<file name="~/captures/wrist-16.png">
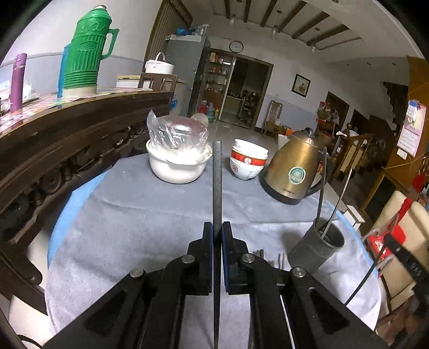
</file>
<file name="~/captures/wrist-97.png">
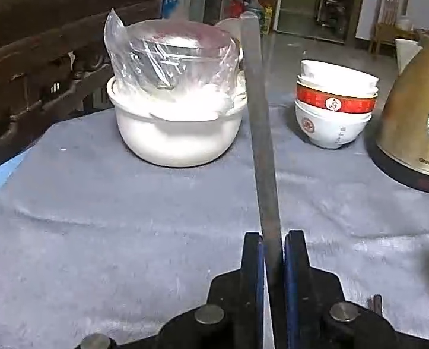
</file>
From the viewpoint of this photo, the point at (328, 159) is 48cm away.
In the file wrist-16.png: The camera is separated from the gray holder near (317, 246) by 23cm.
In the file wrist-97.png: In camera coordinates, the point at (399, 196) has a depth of 42cm.
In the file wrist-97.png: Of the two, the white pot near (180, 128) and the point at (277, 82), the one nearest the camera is the white pot near (180, 128).
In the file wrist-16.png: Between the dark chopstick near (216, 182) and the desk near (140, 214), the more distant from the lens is the desk.
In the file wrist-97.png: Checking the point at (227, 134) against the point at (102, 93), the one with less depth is the point at (227, 134).
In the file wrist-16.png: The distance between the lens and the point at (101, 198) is 31cm.
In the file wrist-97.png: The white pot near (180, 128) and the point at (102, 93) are 33cm apart.
